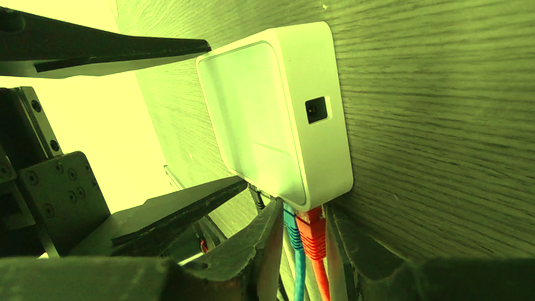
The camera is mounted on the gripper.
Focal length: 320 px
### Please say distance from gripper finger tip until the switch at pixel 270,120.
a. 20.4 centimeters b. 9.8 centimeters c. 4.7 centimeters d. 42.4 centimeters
c

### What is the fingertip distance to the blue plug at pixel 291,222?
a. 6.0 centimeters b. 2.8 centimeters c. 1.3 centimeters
c

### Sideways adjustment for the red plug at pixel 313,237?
0.5 centimeters right.

